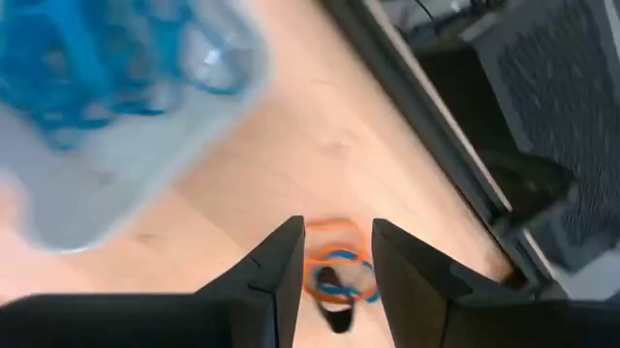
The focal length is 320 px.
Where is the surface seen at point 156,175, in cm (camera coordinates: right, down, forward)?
(-10.7, 0.0, 21.5)

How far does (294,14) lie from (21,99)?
161 mm

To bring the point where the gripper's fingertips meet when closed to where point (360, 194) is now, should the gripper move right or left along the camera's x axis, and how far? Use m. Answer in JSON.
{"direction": "right", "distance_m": 0.028}

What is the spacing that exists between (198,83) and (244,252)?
12.9 centimetres

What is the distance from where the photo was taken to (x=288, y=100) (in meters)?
0.217

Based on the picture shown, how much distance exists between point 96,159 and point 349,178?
175mm

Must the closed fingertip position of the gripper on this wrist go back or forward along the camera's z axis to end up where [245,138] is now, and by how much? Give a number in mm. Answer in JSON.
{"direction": "forward", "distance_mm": 110}

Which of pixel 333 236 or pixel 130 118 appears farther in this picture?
pixel 333 236

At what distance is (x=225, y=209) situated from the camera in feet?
0.761

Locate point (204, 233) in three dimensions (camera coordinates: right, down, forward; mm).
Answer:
(-80, 43, 234)

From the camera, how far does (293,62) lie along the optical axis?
210 millimetres

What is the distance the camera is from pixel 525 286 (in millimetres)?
291

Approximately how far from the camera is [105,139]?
201 mm

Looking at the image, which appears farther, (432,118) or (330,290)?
(330,290)

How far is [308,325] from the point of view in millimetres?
278

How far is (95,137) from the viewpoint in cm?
19.9

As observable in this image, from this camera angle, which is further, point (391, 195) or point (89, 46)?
point (391, 195)

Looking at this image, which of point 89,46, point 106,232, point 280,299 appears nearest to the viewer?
point 280,299

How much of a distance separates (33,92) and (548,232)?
0.396m

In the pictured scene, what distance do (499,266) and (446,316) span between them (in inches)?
11.41

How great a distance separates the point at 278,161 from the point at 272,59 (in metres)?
0.070

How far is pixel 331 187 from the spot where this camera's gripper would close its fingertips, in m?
0.134

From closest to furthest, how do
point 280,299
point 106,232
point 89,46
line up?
point 280,299 < point 89,46 < point 106,232

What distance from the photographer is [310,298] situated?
0.270 meters

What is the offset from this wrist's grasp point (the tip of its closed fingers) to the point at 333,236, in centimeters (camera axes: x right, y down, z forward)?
(0.7, 3.1, 14.7)

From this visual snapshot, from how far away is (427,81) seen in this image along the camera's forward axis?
0.706ft

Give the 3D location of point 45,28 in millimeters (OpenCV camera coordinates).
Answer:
(-135, -74, 157)
